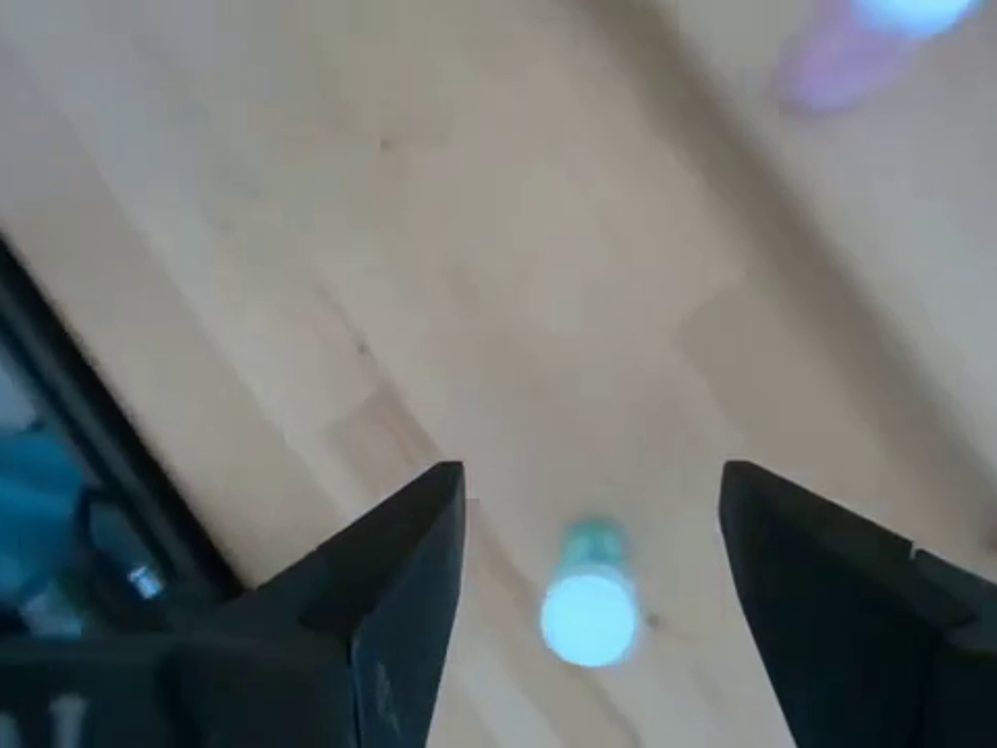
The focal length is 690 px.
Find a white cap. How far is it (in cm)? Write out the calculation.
Position in the image: (590, 603)
Endpoints: (541, 617), (638, 617)
Span in the image = 638 − 541 = 97 px
Physical span ≈ 2.7 cm
Depth = focal length × physical span ÷ span in the image = 690 × 2.7 ÷ 97 = 19.2 cm
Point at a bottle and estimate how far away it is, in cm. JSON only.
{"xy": [863, 38], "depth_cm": 17.1}
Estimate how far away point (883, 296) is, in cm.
23.0
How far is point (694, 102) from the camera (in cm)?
23.2
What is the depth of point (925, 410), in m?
0.231
